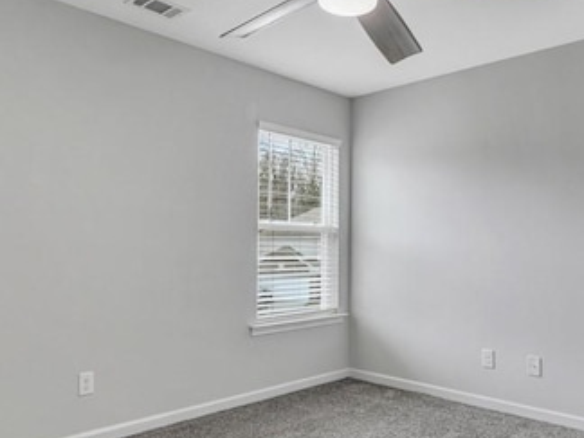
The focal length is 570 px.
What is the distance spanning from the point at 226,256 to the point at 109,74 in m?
1.31

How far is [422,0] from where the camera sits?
9.55 feet

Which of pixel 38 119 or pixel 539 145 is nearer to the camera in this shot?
pixel 38 119

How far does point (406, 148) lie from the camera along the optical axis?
427cm

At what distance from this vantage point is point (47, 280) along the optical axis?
2.96 metres

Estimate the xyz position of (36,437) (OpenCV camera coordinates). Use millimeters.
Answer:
(-1289, 1110, 2890)

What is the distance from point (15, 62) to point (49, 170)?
0.55 metres

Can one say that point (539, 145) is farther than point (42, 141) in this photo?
Yes

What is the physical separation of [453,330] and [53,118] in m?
2.86

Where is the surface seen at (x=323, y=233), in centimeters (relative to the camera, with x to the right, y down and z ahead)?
(26, 12, 448)

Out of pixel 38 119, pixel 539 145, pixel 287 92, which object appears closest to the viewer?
pixel 38 119

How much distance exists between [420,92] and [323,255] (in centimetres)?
144

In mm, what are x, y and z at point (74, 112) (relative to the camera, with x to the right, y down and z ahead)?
(-1151, -562, 3096)

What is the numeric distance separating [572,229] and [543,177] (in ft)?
1.25

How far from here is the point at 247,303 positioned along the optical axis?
12.7 feet

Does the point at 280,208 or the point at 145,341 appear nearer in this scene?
the point at 145,341

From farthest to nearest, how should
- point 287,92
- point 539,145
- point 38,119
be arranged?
1. point 287,92
2. point 539,145
3. point 38,119

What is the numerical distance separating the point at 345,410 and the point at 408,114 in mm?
2204

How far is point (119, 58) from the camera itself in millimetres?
3293

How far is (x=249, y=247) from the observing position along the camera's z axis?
390 cm

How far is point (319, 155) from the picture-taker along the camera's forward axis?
4478 mm

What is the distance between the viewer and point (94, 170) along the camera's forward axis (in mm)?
3159

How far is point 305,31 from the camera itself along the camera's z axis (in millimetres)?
3312
